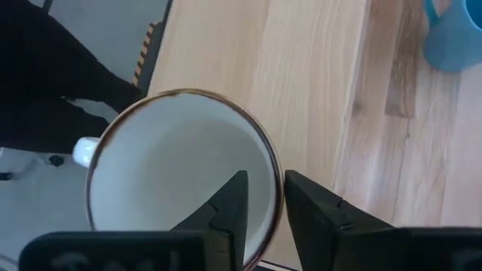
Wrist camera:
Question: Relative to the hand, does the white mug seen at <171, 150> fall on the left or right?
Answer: Left

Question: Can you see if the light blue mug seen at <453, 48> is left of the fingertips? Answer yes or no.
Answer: No

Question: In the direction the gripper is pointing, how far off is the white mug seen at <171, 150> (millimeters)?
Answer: Approximately 29 millimeters

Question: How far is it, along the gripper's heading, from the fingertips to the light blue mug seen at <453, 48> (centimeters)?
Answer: Approximately 22.0 centimeters

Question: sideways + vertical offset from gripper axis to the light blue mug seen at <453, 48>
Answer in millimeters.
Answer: Right: 248 millimeters and up: 53 millimeters

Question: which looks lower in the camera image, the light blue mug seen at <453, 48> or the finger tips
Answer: The finger tips

